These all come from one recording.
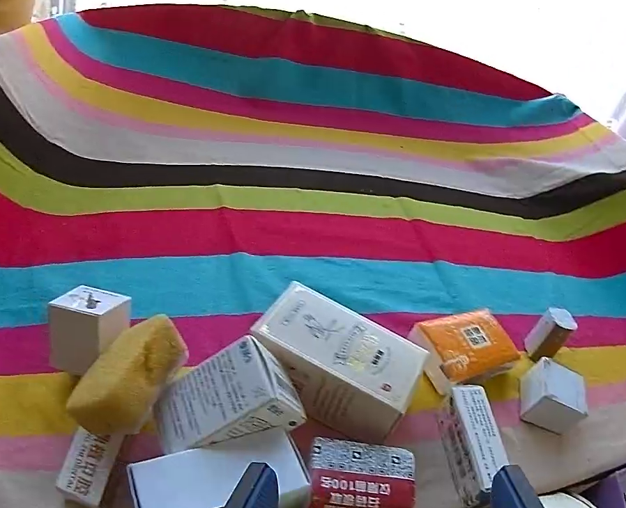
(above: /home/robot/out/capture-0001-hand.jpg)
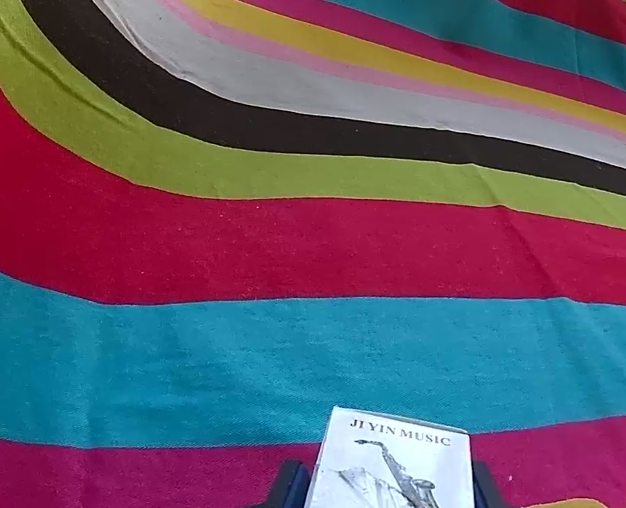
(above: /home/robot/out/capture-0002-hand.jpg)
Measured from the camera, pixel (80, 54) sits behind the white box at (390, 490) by 10 centimetres.
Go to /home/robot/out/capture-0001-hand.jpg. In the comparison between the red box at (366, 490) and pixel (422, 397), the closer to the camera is the red box at (366, 490).
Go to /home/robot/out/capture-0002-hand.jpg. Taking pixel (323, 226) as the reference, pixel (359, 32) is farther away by 15 centimetres.
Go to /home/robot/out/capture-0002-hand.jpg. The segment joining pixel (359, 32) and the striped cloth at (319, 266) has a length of 27 centimetres.
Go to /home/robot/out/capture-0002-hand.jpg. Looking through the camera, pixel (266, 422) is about 14 centimetres away.
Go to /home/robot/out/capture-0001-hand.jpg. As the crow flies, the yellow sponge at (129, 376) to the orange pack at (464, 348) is 22 centimetres.
